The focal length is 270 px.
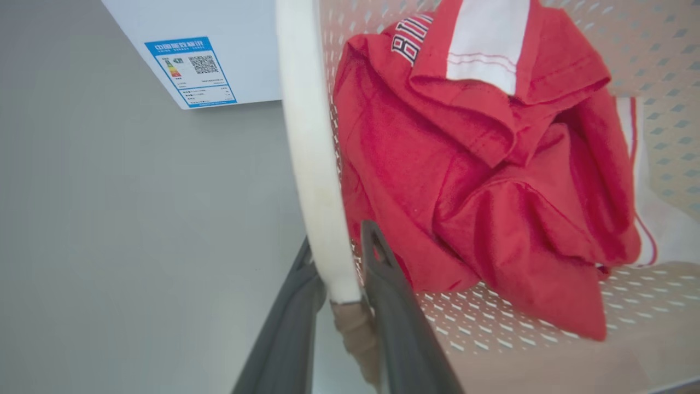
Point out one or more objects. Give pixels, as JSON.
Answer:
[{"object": "blue label", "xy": [191, 70]}]

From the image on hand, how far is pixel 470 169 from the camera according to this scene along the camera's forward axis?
0.496 ft
